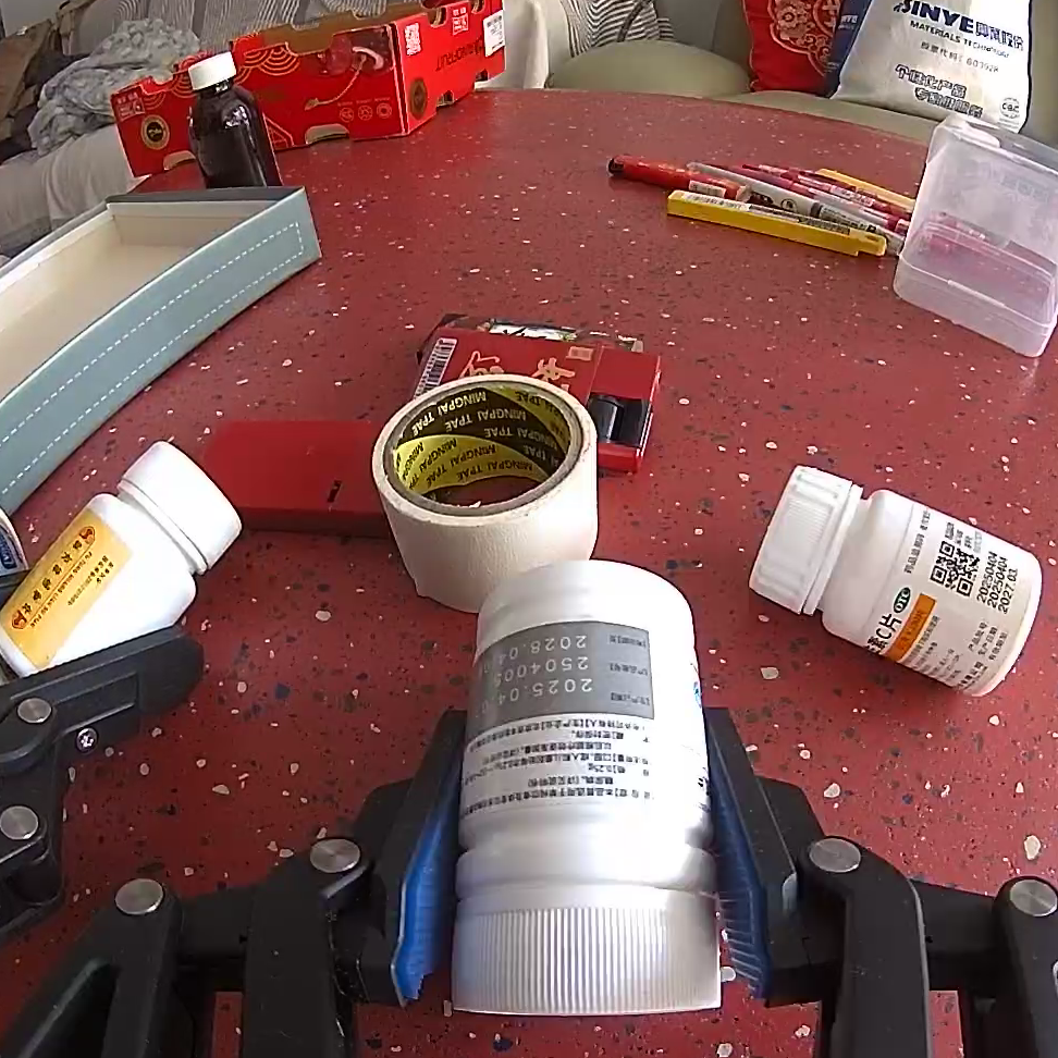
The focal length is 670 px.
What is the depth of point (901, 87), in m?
0.737
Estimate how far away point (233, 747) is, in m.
0.126
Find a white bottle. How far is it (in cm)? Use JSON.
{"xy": [588, 771], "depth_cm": 8.6}
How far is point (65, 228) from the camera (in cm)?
28.1
